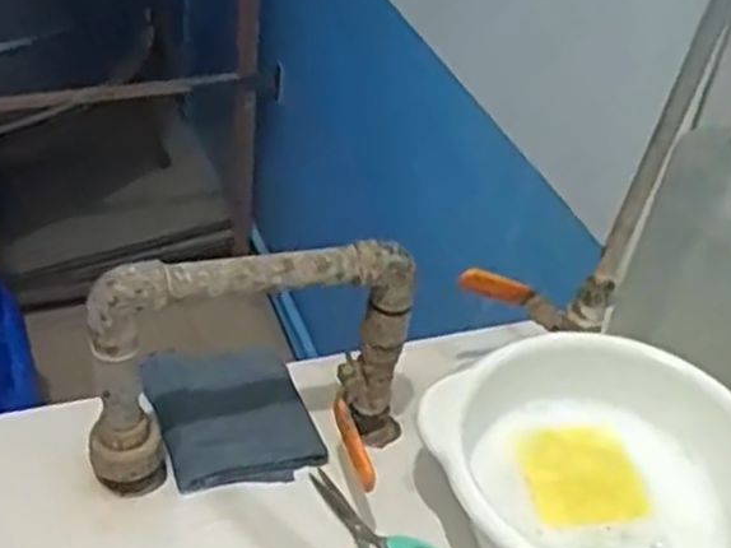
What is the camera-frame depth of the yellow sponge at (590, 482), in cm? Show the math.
Edge pixels: (522, 478), (642, 478)
Actual span parallel to the image plane ≈ 7.8 cm
Span in pixels = 642 - 522 = 120 px
Focal length ≈ 950 px
Distance from the camera = focal length × actual span / span in pixels = 950 × 7.8 / 120 = 61.8 cm
